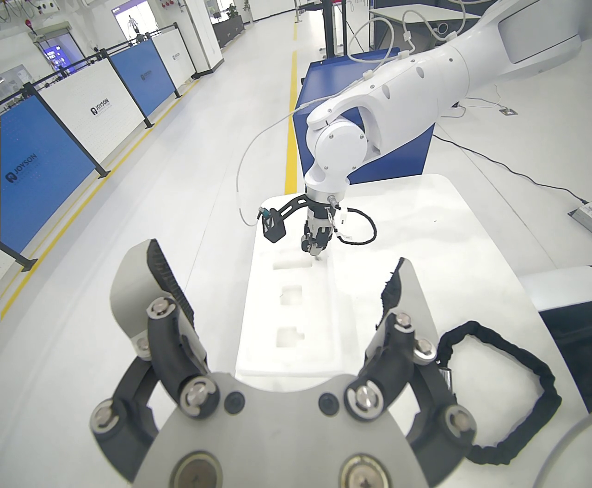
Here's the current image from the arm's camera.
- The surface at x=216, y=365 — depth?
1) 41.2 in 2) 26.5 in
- 1
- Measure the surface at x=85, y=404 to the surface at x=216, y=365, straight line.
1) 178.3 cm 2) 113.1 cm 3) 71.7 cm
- 3
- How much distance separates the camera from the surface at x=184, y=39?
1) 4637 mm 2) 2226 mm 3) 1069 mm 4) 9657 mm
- 1
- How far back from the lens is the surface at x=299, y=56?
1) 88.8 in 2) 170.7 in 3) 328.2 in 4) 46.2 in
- 2
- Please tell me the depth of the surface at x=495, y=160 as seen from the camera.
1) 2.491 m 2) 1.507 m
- 2
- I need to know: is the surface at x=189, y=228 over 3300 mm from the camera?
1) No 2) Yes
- 1
